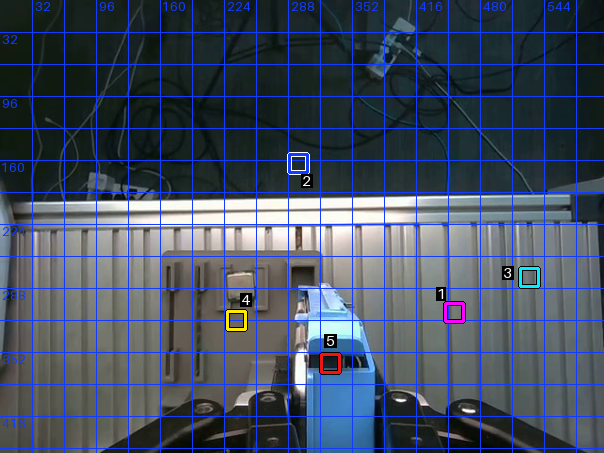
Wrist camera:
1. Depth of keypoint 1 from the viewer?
50.1 cm
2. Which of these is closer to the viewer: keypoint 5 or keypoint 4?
keypoint 5
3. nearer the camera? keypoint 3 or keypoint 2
keypoint 3
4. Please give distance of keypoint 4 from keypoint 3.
40.3 cm
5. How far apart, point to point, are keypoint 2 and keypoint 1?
95.3 cm
